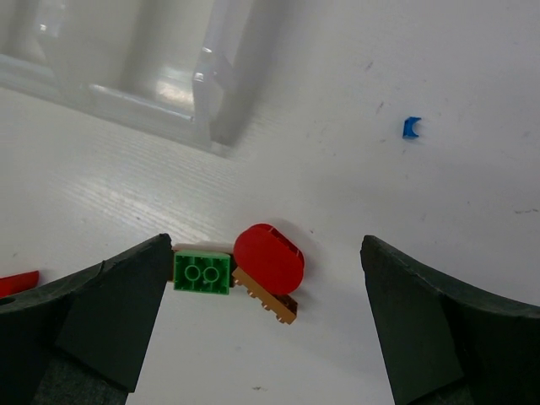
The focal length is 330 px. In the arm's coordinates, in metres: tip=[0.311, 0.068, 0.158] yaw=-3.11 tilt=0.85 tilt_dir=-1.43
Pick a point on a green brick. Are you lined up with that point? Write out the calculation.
Green brick: pixel (201, 272)
Where the gripper would land if lowered vertically: (291, 216)
Error right in the image ≈ -0.073 m
Error up in the image ≈ -0.046 m
Image right, in the arm's axes = (cos(yaw), sin(yaw)) = (cos(-3.11), sin(-3.11)) = (-1.000, -0.032)
Image up, in the arm's axes = (-sin(yaw), cos(yaw)) = (0.032, -1.000)
Move = error right * image right + error up * image up = -0.073 * (-1.000, -0.032) + (-0.046) * (0.032, -1.000) = (0.072, 0.048) m
Goal = tip + move = (0.311, 0.068) + (0.072, 0.048) = (0.383, 0.116) m
Distance to move = sqrt(0.072^2 + 0.048^2) = 0.087 m
Lined up (within 0.02 m)? 0.087 >= 0.02, so no
